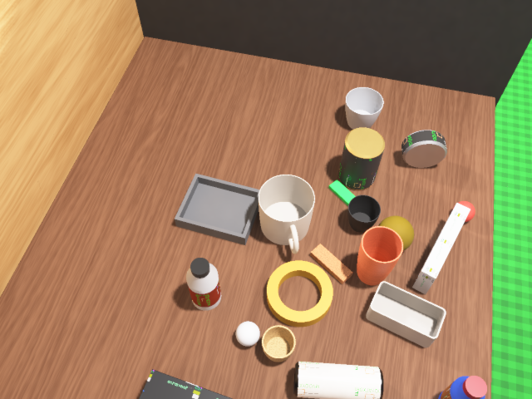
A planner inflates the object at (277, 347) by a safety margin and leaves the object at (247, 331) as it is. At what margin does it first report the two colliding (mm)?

Around 8 mm.

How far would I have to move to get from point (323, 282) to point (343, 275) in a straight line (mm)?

Around 42 mm.

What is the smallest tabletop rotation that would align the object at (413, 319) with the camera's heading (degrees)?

Around 62 deg.

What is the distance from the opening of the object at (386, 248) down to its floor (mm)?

Around 100 mm.

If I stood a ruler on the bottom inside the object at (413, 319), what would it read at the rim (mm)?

Around 44 mm.

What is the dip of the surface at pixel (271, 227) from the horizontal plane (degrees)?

Around 88 deg.

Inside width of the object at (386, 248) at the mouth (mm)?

Around 64 mm.

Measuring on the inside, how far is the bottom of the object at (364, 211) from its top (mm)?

Around 48 mm.

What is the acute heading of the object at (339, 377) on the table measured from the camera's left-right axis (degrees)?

Around 4 deg.

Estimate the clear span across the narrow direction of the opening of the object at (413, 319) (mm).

Around 53 mm.

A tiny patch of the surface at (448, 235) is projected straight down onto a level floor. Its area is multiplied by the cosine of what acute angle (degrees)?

Around 0 deg.

